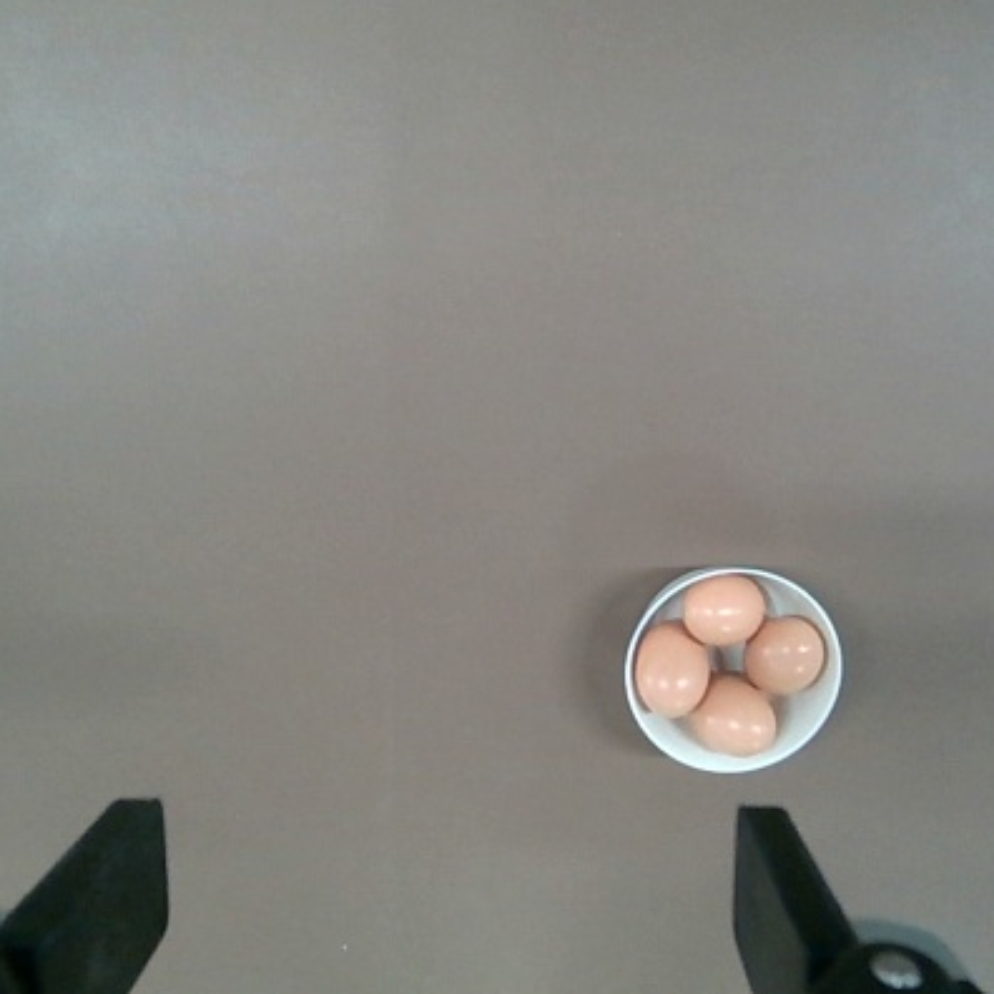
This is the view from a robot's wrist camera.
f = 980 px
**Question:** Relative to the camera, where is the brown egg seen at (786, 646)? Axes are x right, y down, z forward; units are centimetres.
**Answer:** (14.4, 9.4, 53.0)

